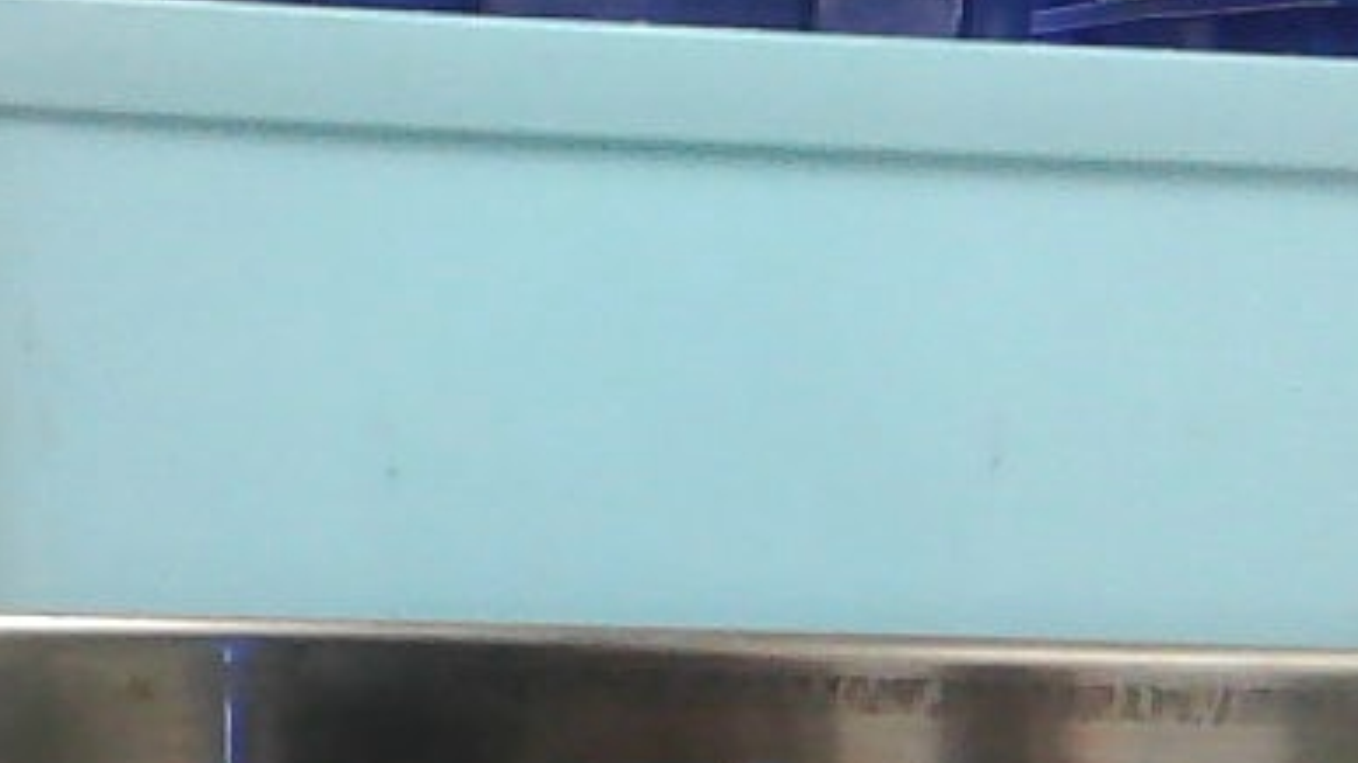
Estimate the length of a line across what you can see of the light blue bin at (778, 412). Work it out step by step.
Real size ≈ 9.0 cm
Opposite edges: (772, 630), (790, 35)
Apparent size = √((790 − 772)² + (630 − 35)²) = 595 px
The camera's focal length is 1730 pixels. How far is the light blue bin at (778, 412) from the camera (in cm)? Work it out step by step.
Depth = focal length × real size ÷ apparent size = 1730 × 9.0 ÷ 595 = 26.2 cm
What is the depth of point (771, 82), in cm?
24.1
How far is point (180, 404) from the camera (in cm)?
25.4
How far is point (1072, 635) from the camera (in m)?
0.267
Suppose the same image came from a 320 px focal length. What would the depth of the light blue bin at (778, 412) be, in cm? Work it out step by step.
Depth = focal length × real size ÷ apparent size = 320 × 9.0 ÷ 595 = 4.8 cm
